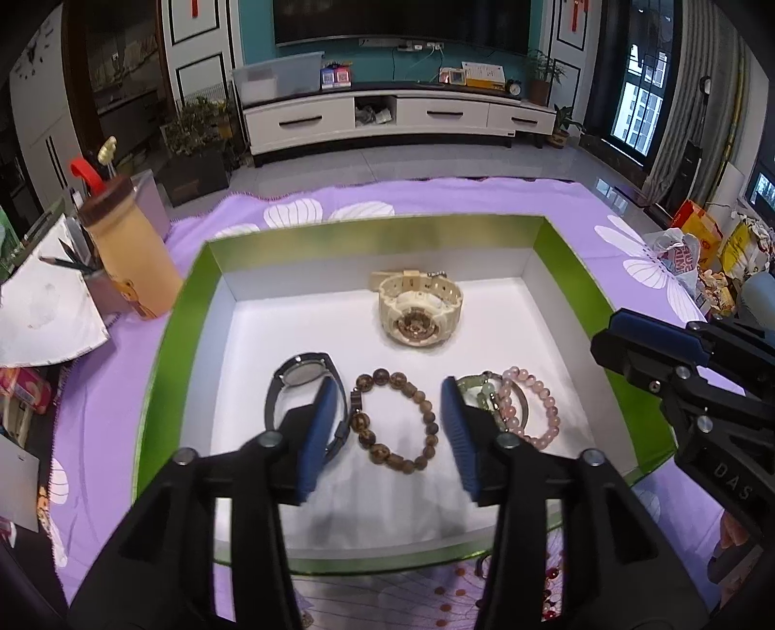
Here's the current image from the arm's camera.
true width of the cream watch at (x=421, y=305)	57 mm.
nearer to lens (the purple flowered cloth / the black watch at (x=305, y=368))	The black watch.
range the purple flowered cloth at (x=628, y=285) to the cream watch at (x=421, y=305)	278 mm.
